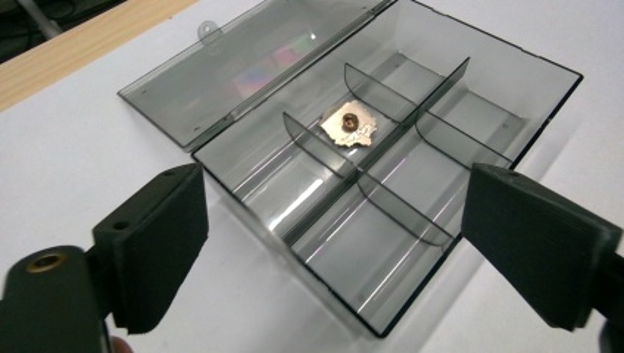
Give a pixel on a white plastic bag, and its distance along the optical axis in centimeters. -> not in frame
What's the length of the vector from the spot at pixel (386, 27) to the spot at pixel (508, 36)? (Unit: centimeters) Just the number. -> 11.1
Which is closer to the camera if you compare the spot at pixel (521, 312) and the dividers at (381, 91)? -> spot at pixel (521, 312)
